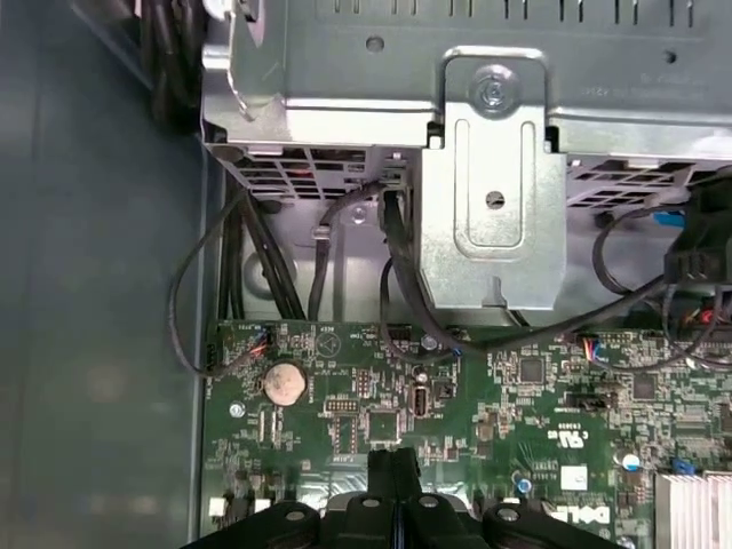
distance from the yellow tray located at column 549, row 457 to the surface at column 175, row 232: no yellow tray in this image
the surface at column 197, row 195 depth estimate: 21 cm
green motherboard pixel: column 515, row 390
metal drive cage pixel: column 492, row 172
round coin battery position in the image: column 284, row 383
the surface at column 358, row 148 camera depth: 16 cm
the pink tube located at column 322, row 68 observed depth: not in this picture
